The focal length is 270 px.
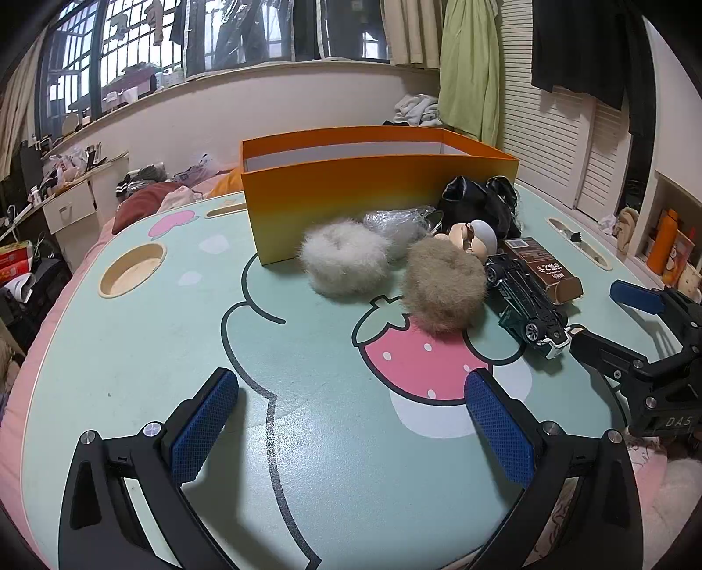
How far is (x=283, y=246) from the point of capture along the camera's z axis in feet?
0.58

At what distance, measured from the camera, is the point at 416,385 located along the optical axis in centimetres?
11.9

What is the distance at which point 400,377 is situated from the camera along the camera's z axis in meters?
0.12

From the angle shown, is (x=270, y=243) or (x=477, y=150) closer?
(x=270, y=243)

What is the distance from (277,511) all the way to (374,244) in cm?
13.9

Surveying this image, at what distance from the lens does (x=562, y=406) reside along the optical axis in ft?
0.34

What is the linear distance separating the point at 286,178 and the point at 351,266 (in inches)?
2.46

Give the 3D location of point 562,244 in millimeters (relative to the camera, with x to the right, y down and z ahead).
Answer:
(246, -56, 239)

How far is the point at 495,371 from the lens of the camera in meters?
0.12

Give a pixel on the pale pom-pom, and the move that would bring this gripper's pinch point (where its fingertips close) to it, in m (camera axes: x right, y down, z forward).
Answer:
[345,263], offset (-0.002, -0.049, 0.010)

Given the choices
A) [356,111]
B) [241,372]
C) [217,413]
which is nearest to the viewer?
[217,413]

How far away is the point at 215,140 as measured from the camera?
1.07 meters

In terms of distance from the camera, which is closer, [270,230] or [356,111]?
[270,230]

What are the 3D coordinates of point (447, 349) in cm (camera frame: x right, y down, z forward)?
(5.2, 3.1, 13.6)

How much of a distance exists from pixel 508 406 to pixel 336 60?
4.931 ft

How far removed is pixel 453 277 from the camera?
13.4cm

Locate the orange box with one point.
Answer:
(351,197)

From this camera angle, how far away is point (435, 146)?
0.28 m

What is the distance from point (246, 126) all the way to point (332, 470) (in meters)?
1.46
